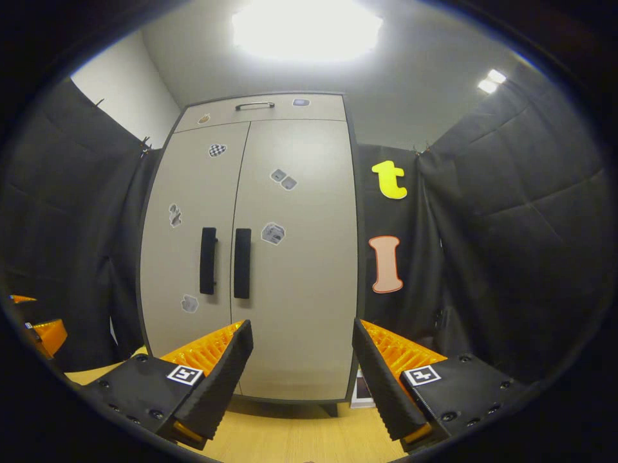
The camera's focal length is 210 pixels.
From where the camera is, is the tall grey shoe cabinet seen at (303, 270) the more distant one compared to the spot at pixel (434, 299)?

no

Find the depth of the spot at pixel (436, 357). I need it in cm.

7.5 centimeters

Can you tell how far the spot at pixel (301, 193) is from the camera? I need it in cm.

42.8 centimeters

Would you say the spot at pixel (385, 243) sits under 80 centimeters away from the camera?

no

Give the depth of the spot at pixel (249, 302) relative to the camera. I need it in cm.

37.8 centimeters

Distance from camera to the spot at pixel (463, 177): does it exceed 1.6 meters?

no

